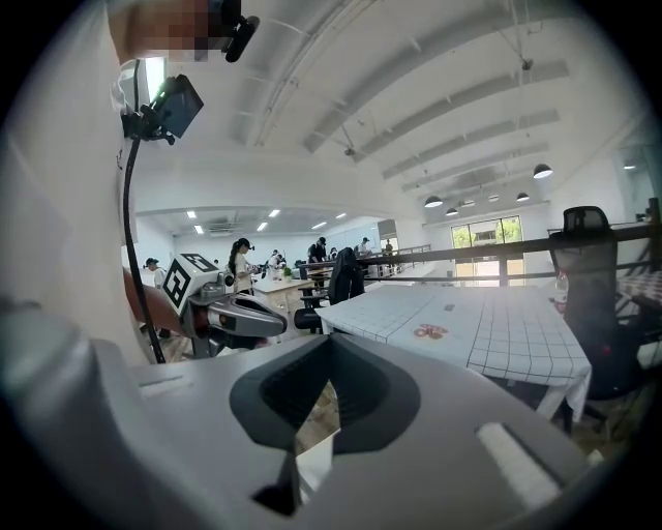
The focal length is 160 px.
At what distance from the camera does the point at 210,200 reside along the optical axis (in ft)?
7.392

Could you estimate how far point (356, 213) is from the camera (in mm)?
4205

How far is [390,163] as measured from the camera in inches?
159.42

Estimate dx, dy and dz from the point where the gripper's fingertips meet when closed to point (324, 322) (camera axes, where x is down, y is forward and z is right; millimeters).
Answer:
(350, 854, -35)

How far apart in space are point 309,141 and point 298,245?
3.329 metres

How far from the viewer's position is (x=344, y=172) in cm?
392.0

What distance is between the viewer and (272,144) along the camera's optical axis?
9.108 feet

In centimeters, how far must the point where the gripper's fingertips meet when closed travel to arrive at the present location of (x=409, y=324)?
67.7

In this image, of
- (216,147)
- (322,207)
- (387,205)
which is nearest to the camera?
(216,147)

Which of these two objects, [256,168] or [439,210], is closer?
[256,168]

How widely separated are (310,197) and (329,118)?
1686mm

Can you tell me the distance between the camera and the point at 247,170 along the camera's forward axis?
2606 millimetres

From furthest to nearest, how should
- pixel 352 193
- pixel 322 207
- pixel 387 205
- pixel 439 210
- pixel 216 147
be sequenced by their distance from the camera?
pixel 439 210 → pixel 387 205 → pixel 352 193 → pixel 322 207 → pixel 216 147

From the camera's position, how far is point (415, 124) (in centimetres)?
249.1

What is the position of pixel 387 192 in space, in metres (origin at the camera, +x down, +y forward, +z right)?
(-2.204, 4.719, 1.845)

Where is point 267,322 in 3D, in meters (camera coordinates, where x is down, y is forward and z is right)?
(0.080, 0.184, -0.081)

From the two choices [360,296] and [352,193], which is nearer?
[360,296]

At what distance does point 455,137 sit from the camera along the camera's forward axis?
272.7cm

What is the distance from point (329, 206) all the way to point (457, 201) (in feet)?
16.842

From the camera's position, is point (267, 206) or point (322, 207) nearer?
point (267, 206)

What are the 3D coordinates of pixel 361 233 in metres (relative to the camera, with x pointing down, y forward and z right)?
(-0.870, 5.112, 1.022)

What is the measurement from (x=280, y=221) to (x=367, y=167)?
131.46 inches

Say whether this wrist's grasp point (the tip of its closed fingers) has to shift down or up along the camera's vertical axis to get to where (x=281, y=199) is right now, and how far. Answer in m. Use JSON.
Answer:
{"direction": "up", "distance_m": 1.299}

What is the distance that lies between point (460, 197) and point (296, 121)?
6105mm

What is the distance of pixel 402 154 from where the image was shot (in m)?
3.644

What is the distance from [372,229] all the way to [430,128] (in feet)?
10.803

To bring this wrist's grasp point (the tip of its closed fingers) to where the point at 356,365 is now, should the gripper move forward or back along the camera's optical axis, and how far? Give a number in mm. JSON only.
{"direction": "back", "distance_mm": 27}
